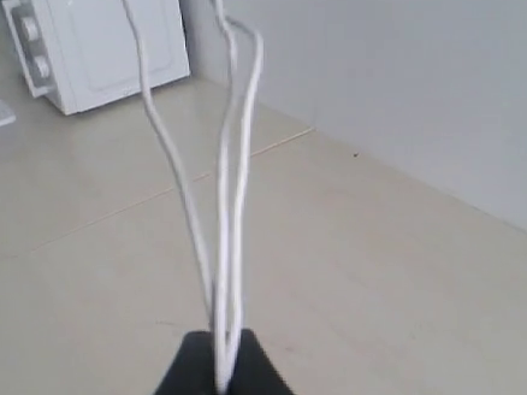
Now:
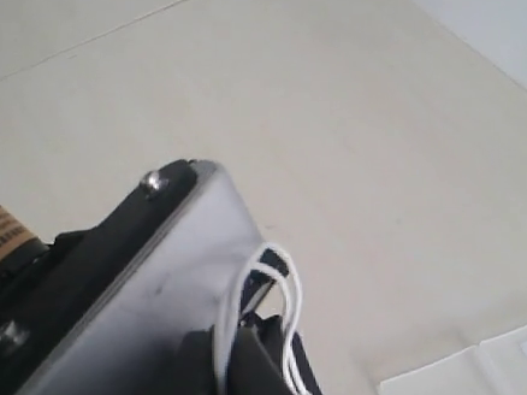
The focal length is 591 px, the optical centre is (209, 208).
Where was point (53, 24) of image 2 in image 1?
[81, 204]
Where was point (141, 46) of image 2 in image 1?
[159, 214]
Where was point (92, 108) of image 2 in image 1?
[115, 264]
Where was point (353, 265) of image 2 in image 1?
[374, 377]
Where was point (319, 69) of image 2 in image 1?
[319, 220]
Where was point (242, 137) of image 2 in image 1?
[255, 277]
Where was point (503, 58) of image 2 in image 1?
[480, 200]
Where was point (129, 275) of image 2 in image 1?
moved
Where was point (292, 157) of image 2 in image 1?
[304, 289]
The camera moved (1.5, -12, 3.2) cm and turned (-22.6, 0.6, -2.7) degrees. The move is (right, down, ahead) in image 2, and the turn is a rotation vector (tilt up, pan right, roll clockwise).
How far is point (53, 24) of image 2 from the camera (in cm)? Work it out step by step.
Same point in image 1: (81, 204)
Lens distortion: small
Without the rotation = (81, 204) rotated by (22.6, -0.6, 2.7) degrees = (69, -50)
Shift in y = -50 − 24 = -74 px
Pixels from centre = -50 − 208 = -258 px
Depth = (focal length × move down − pixels from centre × move ahead) / shift = (591 × (-12) − (-258) × 3.2) / (-74) = (-7092 − (-825.6)) / (-74) = -6266.4 / (-74) = 84.7 cm
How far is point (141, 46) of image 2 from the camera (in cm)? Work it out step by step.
Same point in image 1: (159, 214)
Lens distortion: small
Without the rotation = (159, 214) rotated by (22.6, -0.6, 2.7) degrees = (154, -34)
Shift in y = -34 − 46 = -80 px
Pixels from centre = -34 − 208 = -242 px
Depth = (focal length × move down − pixels from centre × move ahead) / shift = (591 × (-12) − (-242) × 3.2) / (-80) = (-7092 − (-774.4)) / (-80) = -6317.6 / (-80) = 79.0 cm
